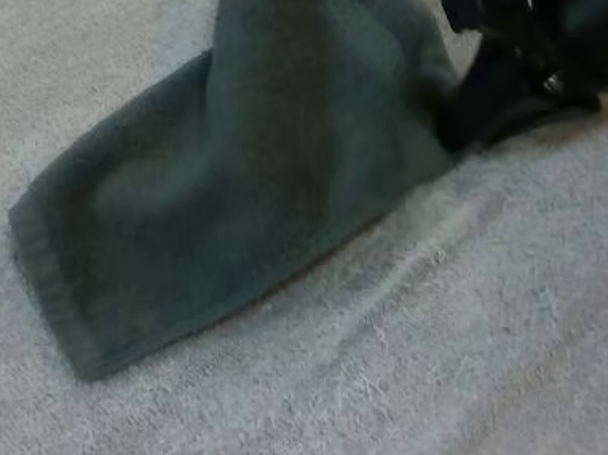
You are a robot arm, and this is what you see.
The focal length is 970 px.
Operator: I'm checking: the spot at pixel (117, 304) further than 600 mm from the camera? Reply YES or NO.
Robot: NO
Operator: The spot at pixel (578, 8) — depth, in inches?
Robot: 15.7 in
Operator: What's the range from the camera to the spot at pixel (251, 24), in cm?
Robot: 45.9 cm
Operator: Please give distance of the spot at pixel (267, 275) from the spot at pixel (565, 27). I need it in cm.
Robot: 16.8 cm
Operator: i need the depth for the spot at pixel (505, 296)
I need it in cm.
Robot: 45.7 cm
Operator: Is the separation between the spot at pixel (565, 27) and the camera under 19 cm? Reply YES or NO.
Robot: NO
